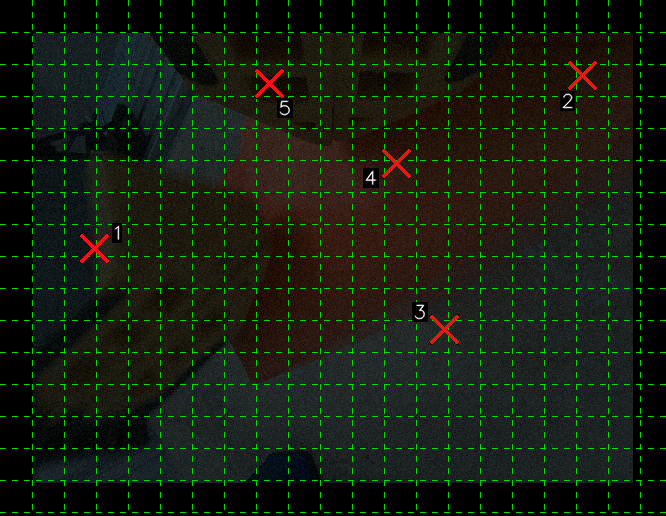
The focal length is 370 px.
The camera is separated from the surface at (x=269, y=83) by seventy-three millimetres.
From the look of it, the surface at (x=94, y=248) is seventy-two millimetres from the camera.
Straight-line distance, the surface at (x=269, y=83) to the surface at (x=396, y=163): thirty-four millimetres.
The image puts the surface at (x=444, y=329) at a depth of two hundred fifty-one millimetres.
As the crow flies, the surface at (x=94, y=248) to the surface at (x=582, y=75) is ninety-nine millimetres.
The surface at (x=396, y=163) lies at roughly eighty-eight millimetres from the camera.
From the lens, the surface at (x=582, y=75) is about sixty-six millimetres away.
